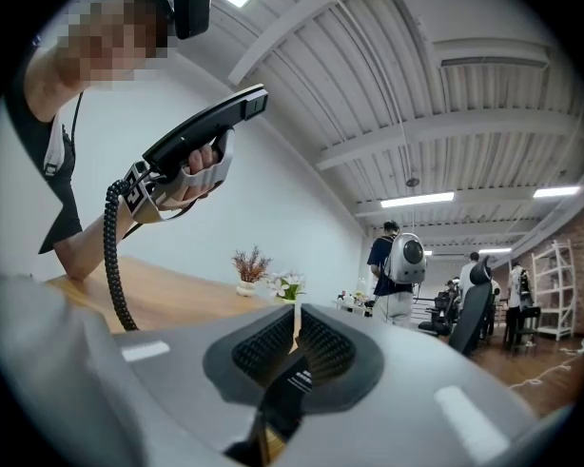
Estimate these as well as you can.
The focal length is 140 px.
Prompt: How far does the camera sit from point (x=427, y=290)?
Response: Somewhere near 116.4 in.

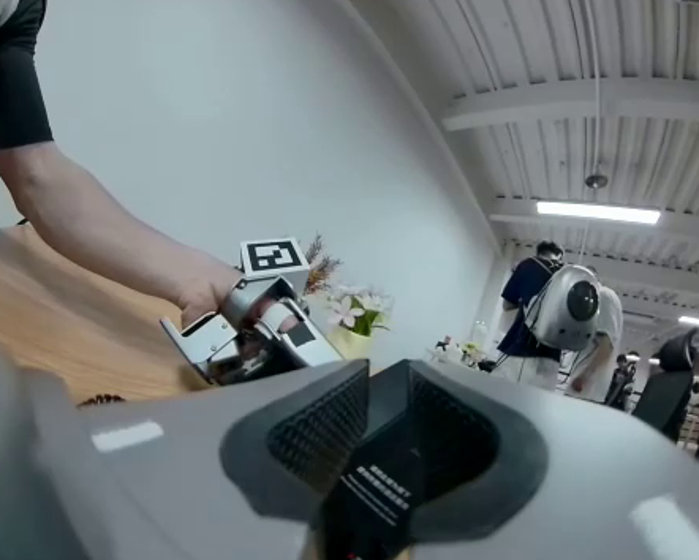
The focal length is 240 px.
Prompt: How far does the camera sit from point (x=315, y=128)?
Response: Somewhere near 52.7 in.

